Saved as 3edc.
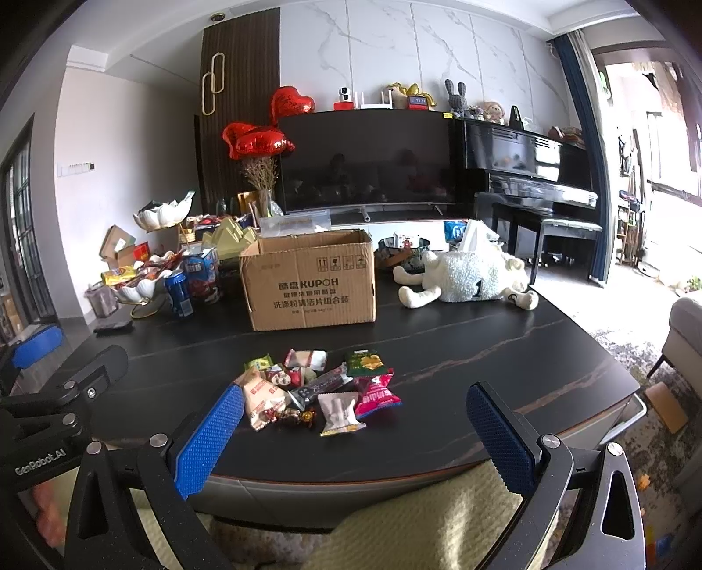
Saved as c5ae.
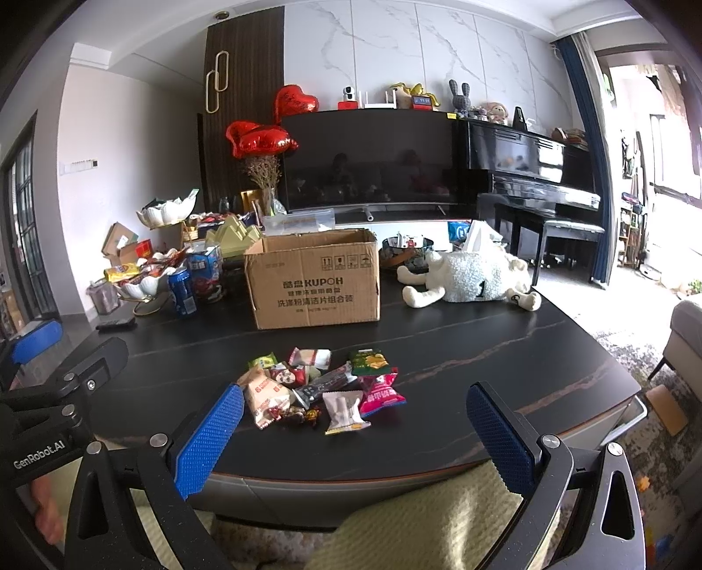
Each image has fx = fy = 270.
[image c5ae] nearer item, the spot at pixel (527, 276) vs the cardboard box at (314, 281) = the cardboard box at (314, 281)
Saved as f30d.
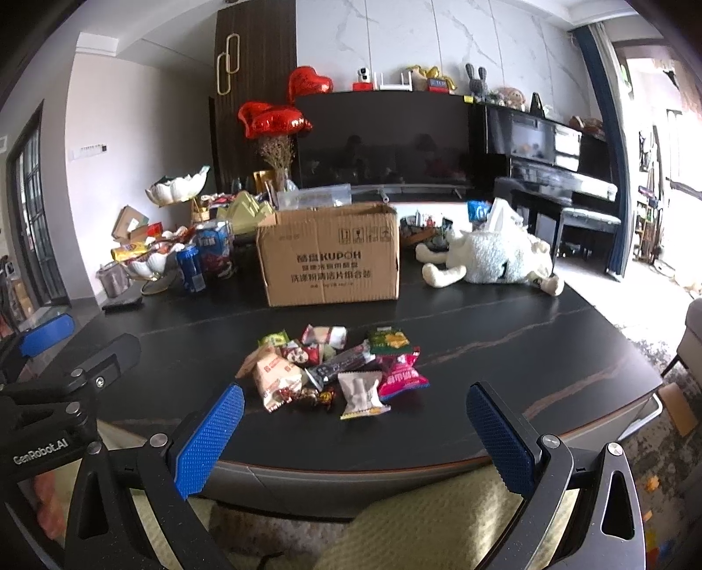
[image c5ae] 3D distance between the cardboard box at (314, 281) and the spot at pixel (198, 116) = 14.2 feet
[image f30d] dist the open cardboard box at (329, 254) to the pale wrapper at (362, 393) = 0.8 feet
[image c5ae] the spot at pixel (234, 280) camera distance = 2.1 feet
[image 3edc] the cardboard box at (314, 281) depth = 1.5 feet
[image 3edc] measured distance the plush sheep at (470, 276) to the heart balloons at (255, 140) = 4.9 feet
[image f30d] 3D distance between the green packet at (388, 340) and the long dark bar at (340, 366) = 0.2 feet
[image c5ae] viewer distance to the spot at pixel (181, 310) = 1.8 feet
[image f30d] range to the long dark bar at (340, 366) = 1.1 feet
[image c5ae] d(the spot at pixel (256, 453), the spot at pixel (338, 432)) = 0.3 feet
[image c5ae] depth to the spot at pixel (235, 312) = 1.9 feet
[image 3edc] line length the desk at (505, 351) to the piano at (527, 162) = 6.4 feet
